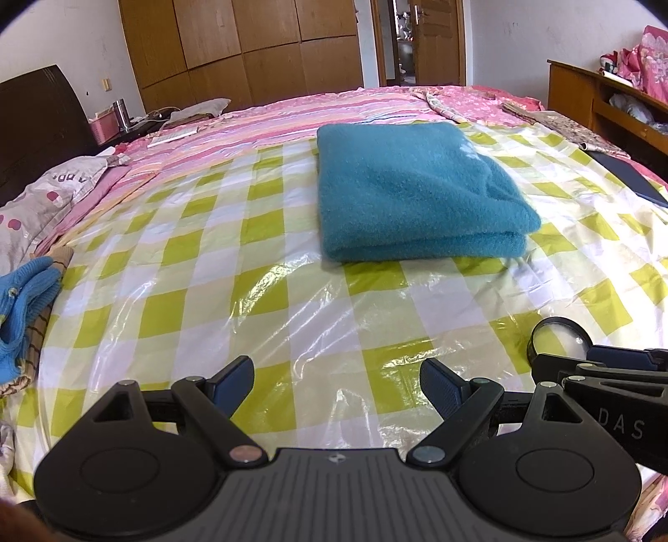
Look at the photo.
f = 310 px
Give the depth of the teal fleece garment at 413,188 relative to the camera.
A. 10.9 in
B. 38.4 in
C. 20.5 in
A.
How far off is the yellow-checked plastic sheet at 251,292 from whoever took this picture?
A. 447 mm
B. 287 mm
B.
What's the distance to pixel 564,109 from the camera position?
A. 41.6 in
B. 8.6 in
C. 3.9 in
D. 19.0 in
A.
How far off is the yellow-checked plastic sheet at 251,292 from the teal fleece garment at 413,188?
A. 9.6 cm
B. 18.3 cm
B.
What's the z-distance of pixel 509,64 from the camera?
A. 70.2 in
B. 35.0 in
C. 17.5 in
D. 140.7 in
A.
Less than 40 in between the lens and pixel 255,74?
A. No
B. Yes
A.
